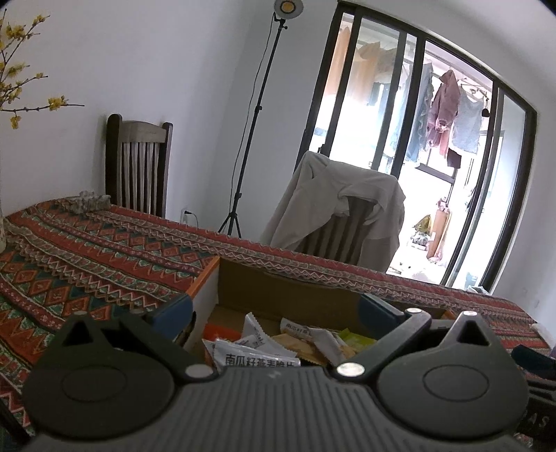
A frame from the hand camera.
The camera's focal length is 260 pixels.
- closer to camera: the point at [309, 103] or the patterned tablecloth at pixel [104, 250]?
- The patterned tablecloth at pixel [104, 250]
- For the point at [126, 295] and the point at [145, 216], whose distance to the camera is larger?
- The point at [145, 216]
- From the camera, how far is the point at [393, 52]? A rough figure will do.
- Roughly 1.61 m
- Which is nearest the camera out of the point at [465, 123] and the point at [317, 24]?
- The point at [317, 24]
